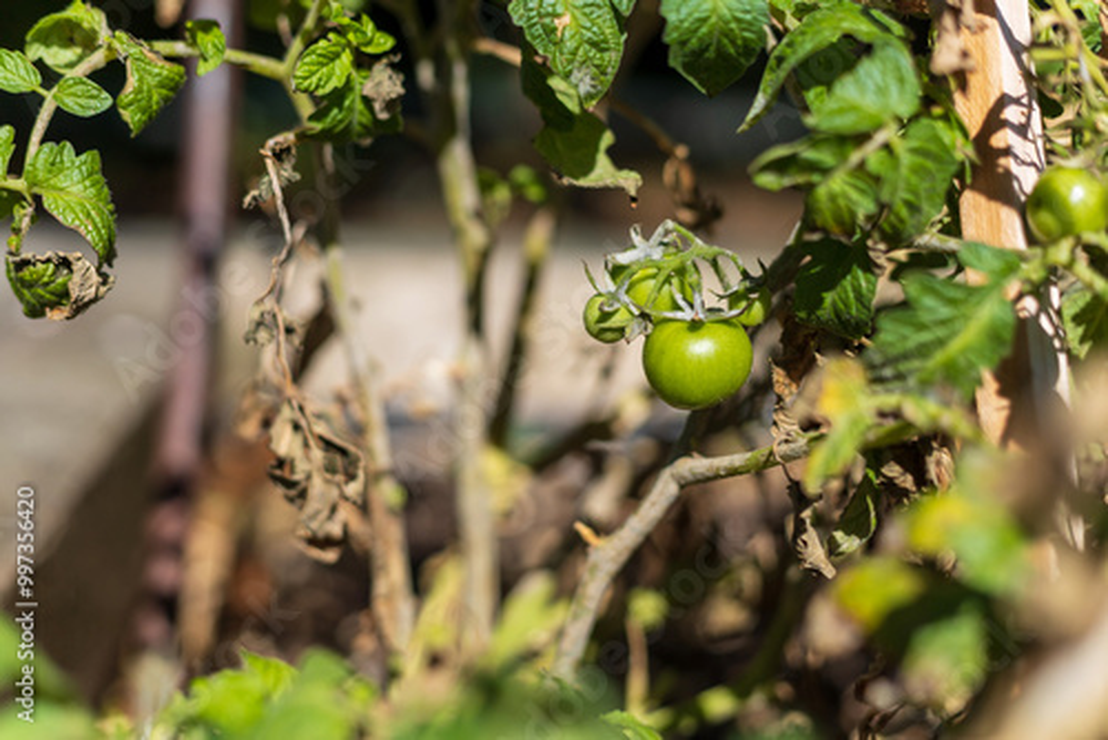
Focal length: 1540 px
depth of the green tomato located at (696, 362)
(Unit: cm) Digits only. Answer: 46.5
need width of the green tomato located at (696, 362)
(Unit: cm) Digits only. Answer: 3.3
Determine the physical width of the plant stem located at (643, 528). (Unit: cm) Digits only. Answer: 0.9
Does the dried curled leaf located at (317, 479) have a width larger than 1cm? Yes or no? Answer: yes
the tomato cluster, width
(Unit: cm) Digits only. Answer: 5.6
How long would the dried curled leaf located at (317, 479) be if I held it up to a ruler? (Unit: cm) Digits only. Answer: 6.1
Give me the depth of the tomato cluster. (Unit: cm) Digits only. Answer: 48.0
